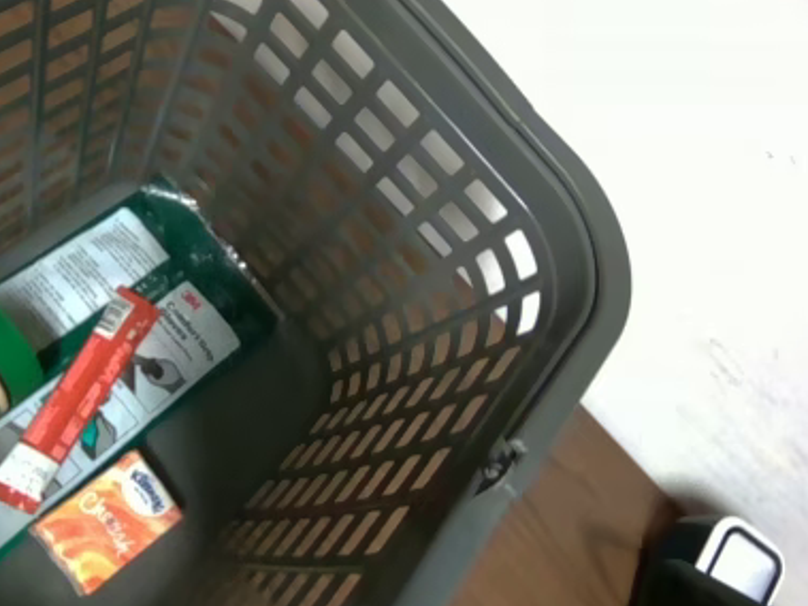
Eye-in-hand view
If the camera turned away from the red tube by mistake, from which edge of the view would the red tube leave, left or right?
left
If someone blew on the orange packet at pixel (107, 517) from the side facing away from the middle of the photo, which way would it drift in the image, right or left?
right
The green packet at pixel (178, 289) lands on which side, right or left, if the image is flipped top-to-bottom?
left
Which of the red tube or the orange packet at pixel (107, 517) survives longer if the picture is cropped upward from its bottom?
the red tube
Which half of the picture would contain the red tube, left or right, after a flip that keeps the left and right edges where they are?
left
